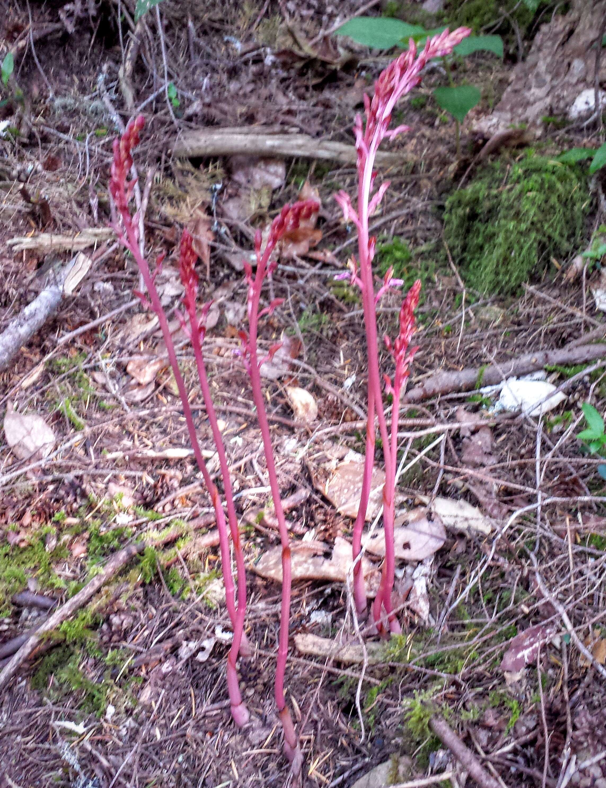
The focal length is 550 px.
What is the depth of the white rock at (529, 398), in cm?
206.2
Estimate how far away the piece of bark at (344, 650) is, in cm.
161.9
